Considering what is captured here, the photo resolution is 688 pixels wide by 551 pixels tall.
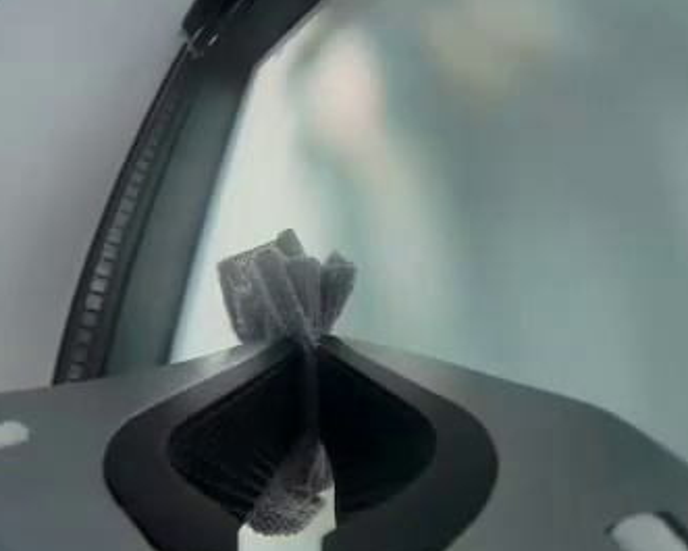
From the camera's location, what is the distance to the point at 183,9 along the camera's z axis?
0.364m

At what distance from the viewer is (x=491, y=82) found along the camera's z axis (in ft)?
0.379

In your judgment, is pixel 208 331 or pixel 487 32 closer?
pixel 487 32

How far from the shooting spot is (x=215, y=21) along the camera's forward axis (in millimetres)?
262

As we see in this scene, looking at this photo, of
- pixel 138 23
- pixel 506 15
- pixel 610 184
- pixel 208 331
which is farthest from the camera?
pixel 138 23

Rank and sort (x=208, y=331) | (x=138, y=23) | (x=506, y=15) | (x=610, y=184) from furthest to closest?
1. (x=138, y=23)
2. (x=208, y=331)
3. (x=506, y=15)
4. (x=610, y=184)

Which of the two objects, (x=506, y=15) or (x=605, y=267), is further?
(x=506, y=15)

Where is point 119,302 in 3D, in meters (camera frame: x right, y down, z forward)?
(-0.185, 0.031, 0.232)

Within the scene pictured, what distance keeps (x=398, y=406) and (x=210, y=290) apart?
21.8 centimetres

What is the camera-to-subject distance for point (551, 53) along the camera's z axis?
9.6 centimetres

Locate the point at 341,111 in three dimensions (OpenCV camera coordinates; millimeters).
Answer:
(0, -108, 188)

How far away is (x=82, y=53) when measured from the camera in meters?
0.261

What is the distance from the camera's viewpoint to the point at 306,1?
0.859 ft

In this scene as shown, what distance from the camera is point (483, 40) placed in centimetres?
11.9

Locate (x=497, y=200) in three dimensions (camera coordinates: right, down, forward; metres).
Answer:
(0.058, -0.026, 0.111)

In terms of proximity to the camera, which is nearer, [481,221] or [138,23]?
[481,221]

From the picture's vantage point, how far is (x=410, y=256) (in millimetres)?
134

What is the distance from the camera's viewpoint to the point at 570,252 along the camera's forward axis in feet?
0.300

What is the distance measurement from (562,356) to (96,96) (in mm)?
490

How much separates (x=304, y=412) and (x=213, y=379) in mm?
45

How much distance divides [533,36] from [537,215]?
8.3 centimetres

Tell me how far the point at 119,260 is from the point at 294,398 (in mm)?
218

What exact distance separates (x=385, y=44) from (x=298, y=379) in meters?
0.201
